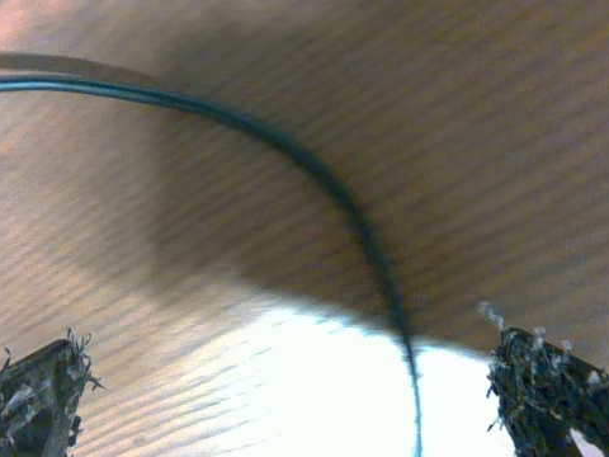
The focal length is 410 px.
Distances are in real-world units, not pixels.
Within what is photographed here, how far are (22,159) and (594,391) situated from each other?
0.542 feet

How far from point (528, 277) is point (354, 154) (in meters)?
0.057

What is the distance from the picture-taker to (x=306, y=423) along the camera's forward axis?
128 millimetres

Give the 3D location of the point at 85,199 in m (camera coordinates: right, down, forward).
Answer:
(-0.073, -0.009, 0.131)

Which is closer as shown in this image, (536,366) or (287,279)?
(536,366)

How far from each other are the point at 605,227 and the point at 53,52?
0.553 ft

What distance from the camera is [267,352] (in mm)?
127

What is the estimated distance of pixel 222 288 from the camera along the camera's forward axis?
127 mm

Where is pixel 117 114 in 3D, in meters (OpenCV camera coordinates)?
(-0.059, -0.036, 0.126)

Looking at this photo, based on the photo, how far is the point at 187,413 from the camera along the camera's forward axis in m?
0.134

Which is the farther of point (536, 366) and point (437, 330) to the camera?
point (437, 330)

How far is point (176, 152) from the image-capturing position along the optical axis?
12.4cm

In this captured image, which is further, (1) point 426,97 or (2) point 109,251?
(2) point 109,251

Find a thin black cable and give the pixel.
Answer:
(255, 127)

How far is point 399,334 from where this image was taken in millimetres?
120

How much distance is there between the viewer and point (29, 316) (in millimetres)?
140

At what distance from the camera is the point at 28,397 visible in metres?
0.076

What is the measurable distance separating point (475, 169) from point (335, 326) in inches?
2.31
